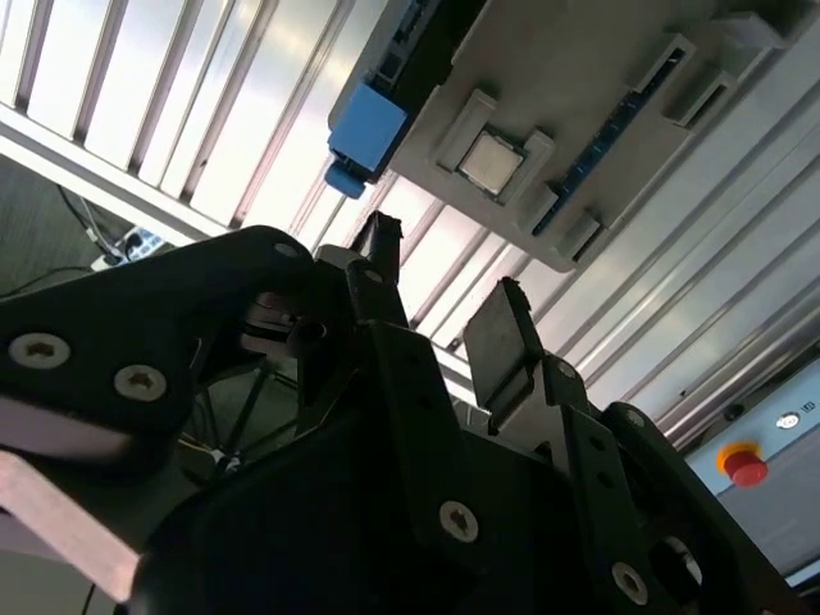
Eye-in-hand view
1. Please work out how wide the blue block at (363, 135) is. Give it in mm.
20
